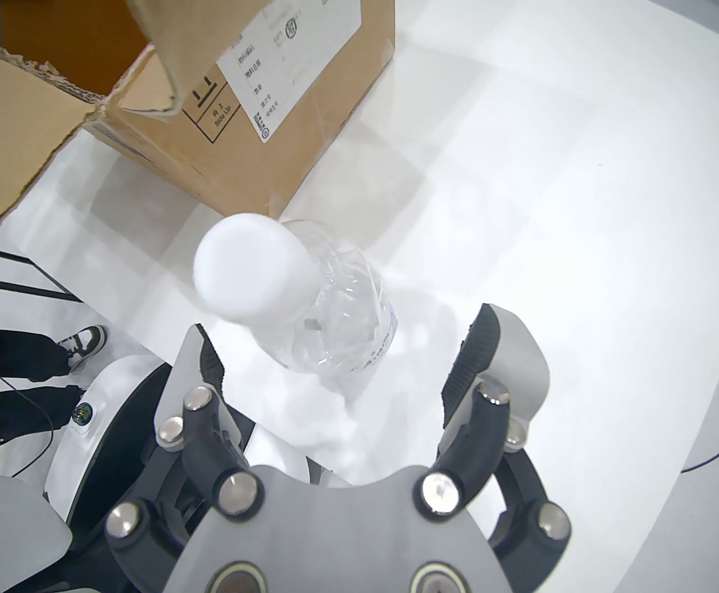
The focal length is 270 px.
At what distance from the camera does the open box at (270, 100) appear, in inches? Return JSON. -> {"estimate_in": 7.3}
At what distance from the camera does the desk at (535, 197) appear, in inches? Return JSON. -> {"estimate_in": 9.5}
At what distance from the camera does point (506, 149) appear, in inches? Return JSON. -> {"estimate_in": 9.9}
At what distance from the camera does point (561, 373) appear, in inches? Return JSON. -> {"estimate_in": 8.5}
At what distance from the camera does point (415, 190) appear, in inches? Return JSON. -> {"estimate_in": 10.3}
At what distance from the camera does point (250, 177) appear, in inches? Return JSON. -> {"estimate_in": 8.4}
